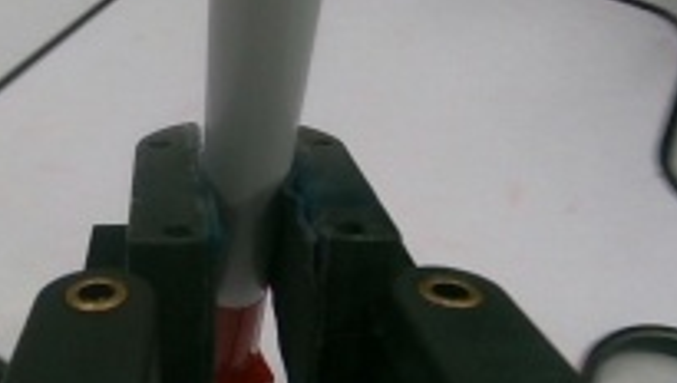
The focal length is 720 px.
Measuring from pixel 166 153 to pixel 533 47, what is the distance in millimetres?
153

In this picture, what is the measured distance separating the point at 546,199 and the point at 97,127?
0.112m

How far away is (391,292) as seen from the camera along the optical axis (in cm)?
8.1

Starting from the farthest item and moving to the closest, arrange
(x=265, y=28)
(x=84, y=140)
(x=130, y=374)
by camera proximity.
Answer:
(x=84, y=140) > (x=265, y=28) > (x=130, y=374)

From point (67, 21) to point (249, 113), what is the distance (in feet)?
0.482

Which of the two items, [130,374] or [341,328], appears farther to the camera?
[341,328]

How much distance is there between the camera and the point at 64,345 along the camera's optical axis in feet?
0.211

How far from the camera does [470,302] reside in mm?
80

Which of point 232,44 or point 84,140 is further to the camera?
point 84,140

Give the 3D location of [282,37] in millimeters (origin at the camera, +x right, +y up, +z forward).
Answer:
(-7, 18, 85)

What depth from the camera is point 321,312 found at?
0.085 metres

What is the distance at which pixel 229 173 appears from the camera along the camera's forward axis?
96mm

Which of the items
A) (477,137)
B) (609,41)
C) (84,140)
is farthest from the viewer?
(609,41)

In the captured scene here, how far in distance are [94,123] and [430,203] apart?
0.087 meters

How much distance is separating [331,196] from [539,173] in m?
0.109

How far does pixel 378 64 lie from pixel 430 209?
0.055 m

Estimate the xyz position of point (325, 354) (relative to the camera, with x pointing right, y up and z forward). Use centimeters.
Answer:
(-0.2, -1.9, 8.6)

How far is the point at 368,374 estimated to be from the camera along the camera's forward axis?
88 mm

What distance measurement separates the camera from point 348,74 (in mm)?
208

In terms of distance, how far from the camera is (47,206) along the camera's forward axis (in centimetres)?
15.8

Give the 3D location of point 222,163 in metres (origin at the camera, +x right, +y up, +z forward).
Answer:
(-0.016, 0.004, 0.096)

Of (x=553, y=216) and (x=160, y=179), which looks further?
(x=553, y=216)

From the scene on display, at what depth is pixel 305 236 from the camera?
0.089m
